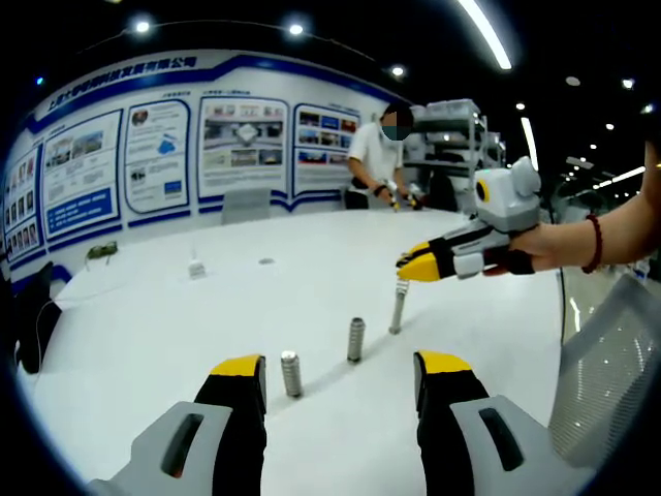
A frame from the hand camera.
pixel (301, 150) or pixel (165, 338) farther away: pixel (301, 150)
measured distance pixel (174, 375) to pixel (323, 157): 258.6 centimeters
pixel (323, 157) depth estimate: 242.1 centimeters
